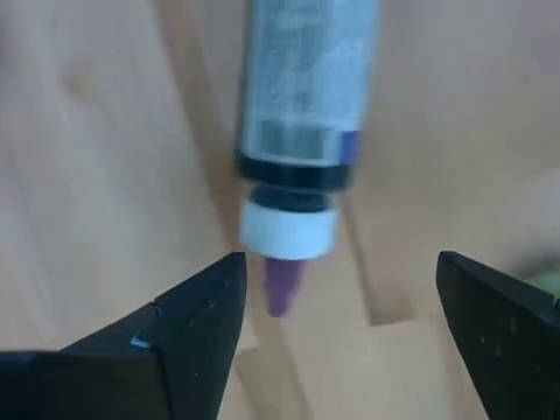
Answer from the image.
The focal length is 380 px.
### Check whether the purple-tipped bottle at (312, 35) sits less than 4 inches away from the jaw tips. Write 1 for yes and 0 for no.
1

